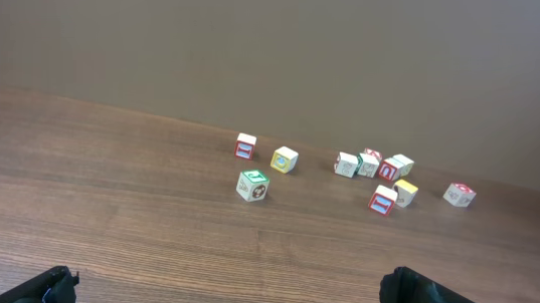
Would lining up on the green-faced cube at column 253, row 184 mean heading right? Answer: Yes.
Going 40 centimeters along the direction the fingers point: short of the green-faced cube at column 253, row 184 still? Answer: No.
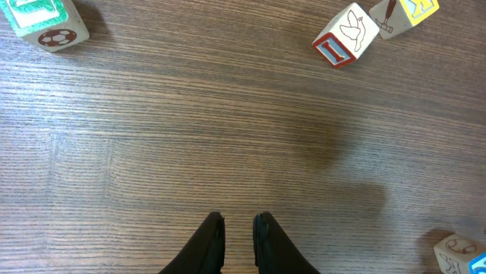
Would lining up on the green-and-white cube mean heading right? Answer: No.
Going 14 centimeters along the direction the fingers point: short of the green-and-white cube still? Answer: No.
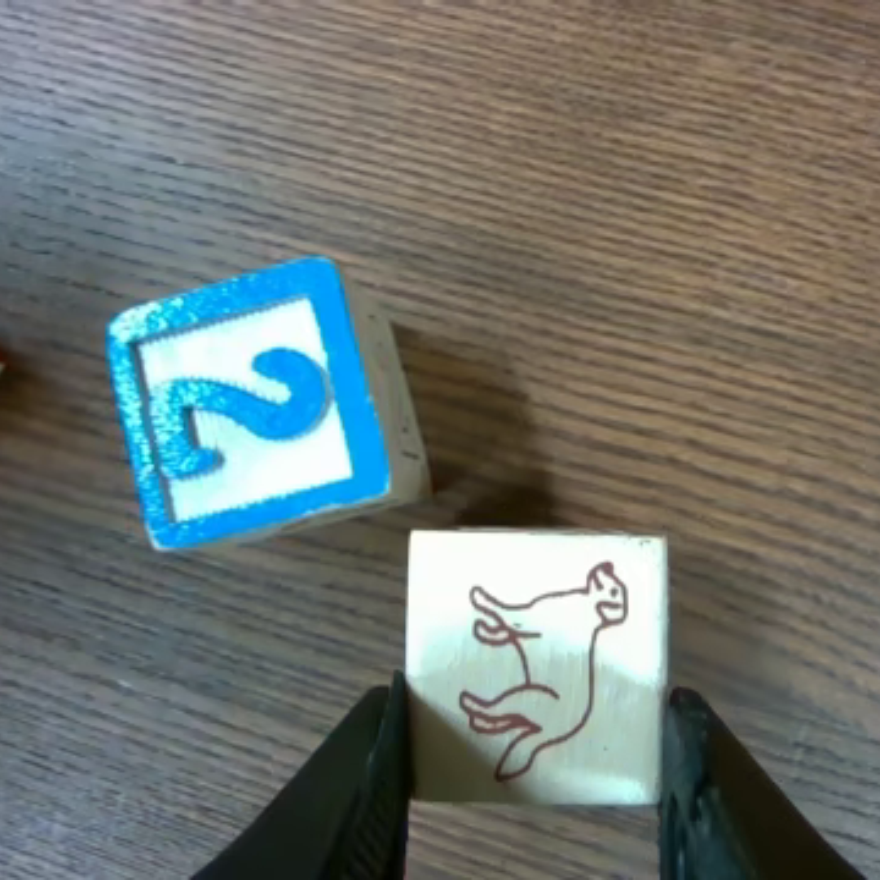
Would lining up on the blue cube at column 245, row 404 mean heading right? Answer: No.
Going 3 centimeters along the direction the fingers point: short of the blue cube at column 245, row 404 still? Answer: No.
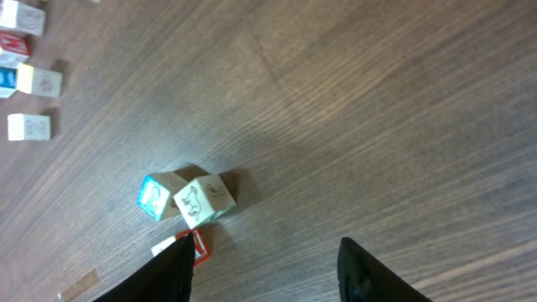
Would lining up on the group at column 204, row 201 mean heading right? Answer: No.
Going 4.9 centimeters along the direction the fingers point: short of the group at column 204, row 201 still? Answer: Yes.
